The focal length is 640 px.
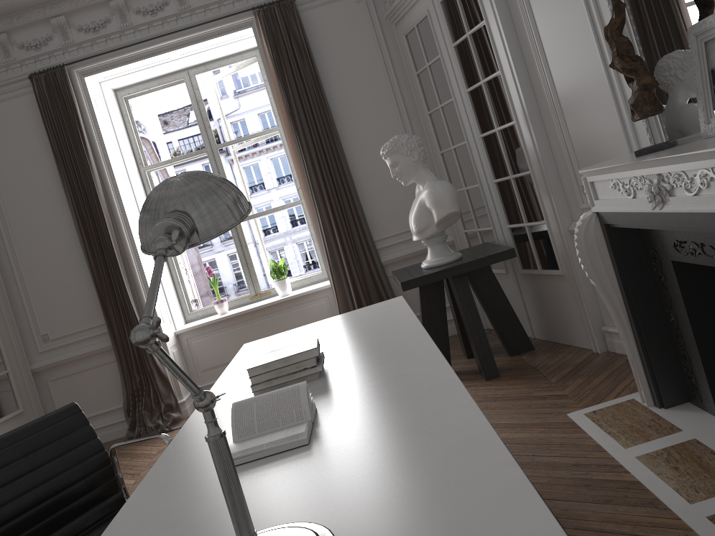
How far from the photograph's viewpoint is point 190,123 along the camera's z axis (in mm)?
8729

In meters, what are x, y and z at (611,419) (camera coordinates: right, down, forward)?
(1.17, 0.70, 3.00)

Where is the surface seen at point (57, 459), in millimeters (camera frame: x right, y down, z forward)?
(-972, 617, 2108)

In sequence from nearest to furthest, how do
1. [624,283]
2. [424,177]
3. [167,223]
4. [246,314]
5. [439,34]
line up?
[167,223], [624,283], [424,177], [439,34], [246,314]

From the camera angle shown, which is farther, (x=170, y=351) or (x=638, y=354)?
(x=170, y=351)

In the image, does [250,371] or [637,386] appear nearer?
[250,371]

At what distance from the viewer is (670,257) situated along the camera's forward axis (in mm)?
2647

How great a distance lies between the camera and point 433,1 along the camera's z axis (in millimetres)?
4415

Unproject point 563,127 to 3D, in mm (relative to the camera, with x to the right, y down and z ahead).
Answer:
(1188, -811, 3625)

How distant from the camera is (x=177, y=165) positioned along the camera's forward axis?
873 centimetres

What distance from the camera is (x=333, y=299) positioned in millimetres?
5813

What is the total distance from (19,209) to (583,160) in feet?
14.8

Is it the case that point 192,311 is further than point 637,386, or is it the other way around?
point 192,311

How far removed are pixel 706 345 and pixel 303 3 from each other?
13.4 ft

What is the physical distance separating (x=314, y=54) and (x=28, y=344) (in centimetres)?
345

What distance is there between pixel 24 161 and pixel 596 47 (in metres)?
4.56

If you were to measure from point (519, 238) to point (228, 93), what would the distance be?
5.71 m

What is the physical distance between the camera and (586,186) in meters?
2.92

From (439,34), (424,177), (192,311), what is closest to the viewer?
(424,177)

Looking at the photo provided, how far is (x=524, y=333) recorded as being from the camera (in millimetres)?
4384

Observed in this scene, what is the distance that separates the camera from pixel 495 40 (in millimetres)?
3877

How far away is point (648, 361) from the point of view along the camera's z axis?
9.64 ft

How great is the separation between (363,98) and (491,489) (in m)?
4.56
